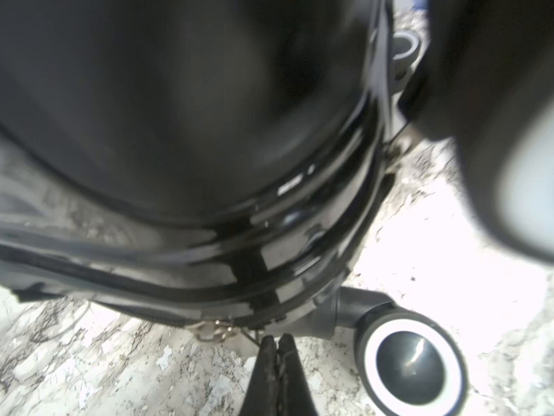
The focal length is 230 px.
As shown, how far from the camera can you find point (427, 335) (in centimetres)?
13.1

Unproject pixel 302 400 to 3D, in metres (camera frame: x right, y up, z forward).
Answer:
(0.007, -0.048, 0.062)

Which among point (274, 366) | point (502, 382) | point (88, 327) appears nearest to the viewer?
point (274, 366)

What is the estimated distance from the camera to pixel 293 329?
0.152 meters

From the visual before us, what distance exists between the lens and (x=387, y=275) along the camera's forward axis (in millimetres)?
202

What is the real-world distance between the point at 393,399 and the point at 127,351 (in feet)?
0.677

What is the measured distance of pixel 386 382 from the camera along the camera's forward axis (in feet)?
0.420

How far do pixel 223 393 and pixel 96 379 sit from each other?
0.369 ft

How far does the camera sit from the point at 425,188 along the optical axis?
241mm

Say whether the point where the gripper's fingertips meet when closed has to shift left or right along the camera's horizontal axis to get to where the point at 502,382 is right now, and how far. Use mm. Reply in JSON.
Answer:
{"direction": "right", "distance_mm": 153}

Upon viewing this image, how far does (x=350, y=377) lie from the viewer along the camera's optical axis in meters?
0.170

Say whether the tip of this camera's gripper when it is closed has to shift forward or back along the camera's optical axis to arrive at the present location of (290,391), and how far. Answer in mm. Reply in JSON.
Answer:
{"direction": "back", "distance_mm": 30}

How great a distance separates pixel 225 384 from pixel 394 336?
5.03 inches

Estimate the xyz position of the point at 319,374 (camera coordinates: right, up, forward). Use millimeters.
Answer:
(31, -116, 172)

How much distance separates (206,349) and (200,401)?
32 mm

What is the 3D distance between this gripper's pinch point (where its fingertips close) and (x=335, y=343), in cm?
10.9

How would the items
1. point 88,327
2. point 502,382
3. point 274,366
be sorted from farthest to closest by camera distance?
point 88,327
point 502,382
point 274,366

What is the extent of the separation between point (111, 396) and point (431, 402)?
0.743 feet

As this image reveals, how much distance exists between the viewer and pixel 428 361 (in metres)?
0.128

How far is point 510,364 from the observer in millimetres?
162

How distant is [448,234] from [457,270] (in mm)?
31

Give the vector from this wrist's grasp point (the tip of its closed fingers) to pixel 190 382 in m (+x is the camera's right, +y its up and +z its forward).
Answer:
(-0.066, -0.077, 0.084)

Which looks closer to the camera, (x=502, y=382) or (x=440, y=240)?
(x=502, y=382)

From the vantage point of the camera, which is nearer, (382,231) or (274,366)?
(274,366)

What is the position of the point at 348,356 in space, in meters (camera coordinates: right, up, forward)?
(0.054, -0.105, 0.176)

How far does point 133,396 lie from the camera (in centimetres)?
17.8

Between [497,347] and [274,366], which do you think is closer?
[274,366]
